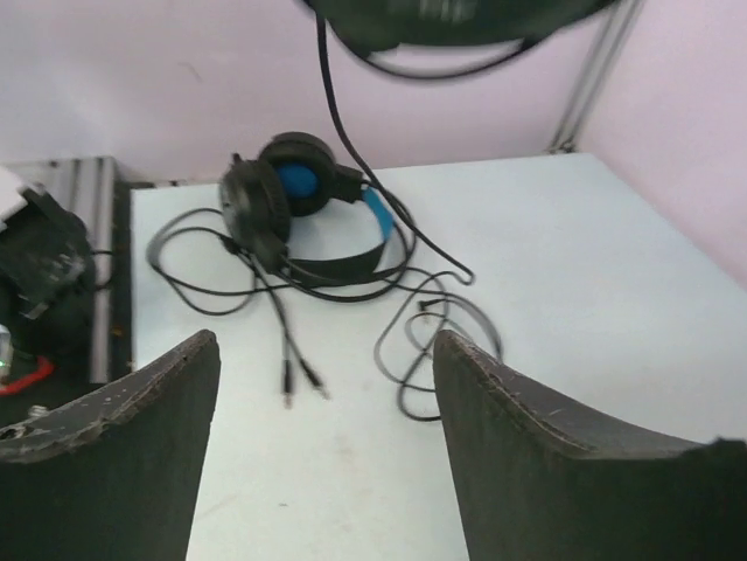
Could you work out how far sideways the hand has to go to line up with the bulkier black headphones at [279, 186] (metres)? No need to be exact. left 0.05
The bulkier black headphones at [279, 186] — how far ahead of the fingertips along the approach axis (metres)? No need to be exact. 0.33
